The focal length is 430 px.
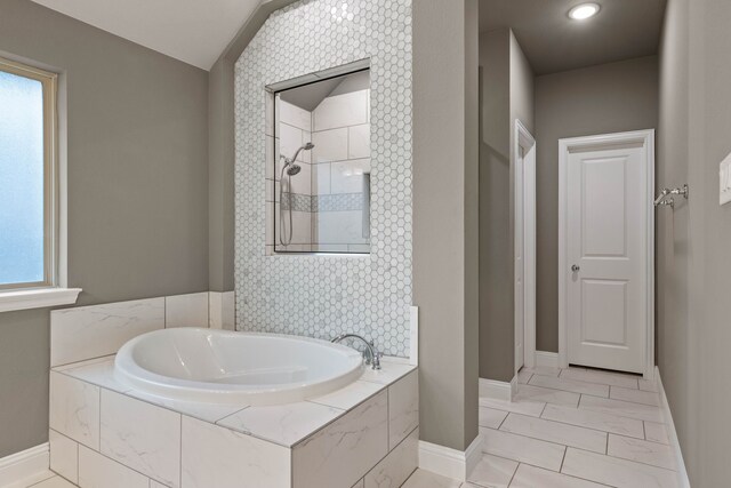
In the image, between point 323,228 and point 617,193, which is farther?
point 617,193

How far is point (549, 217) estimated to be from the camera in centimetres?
399

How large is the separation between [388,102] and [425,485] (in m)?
1.94

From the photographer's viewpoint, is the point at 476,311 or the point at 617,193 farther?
the point at 617,193

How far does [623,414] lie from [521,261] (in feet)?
4.36

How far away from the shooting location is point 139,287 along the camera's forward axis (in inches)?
103

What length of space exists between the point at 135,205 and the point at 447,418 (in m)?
2.15

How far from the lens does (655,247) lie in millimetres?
3590

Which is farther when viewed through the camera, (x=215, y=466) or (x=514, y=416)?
(x=514, y=416)

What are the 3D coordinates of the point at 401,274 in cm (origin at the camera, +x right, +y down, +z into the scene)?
(19, 16, 228)

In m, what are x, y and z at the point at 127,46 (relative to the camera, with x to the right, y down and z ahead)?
(-1.40, -1.17, 2.52)

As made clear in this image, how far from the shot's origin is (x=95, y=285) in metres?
2.39

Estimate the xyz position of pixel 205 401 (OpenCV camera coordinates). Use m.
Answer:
(-0.64, 0.62, 1.69)

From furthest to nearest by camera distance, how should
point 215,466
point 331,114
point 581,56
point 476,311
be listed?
1. point 581,56
2. point 331,114
3. point 476,311
4. point 215,466

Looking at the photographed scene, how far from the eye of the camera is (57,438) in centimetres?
214

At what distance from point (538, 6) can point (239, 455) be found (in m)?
3.08

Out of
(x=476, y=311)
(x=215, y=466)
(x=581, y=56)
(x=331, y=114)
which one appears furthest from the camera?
(x=581, y=56)

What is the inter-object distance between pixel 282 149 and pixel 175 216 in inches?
32.9

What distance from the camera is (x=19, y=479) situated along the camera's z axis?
207cm

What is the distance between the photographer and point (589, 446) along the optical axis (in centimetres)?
238

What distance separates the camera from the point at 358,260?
96.2 inches

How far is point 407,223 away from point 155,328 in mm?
1720

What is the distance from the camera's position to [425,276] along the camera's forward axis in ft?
7.18
